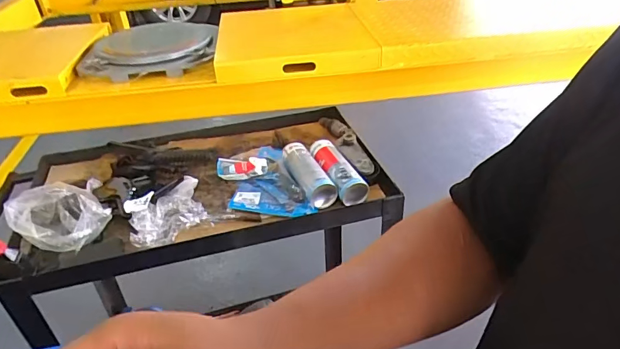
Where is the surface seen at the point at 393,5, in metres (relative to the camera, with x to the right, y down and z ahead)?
(0.273, -0.556, 1.431)

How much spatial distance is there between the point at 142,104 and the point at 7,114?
33.6 cm

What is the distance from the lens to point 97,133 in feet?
3.97

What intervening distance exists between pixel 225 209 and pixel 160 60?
448mm

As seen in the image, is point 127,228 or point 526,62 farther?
point 526,62

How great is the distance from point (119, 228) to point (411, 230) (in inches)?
28.13

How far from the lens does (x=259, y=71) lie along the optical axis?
112.0 cm

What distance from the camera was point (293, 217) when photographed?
91.5cm

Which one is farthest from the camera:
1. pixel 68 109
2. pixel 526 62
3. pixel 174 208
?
pixel 526 62

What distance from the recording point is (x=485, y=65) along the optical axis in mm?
1207

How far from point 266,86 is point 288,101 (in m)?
0.09

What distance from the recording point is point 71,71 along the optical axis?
1177 millimetres

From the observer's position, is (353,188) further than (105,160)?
No

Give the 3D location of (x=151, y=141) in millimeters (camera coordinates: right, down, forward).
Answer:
(-404, -85, 1110)

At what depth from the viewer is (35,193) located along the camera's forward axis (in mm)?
864

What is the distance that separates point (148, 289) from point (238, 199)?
2.590 feet

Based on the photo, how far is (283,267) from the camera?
1725 millimetres

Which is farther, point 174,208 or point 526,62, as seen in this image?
point 526,62

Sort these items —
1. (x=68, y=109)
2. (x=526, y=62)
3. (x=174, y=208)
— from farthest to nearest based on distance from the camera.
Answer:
1. (x=526, y=62)
2. (x=68, y=109)
3. (x=174, y=208)

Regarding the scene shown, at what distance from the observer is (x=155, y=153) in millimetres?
1075

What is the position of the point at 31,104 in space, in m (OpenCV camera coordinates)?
(-0.697, -0.175, 1.087)

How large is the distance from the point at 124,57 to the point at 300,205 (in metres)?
0.64

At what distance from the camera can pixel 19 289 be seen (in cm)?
79.1
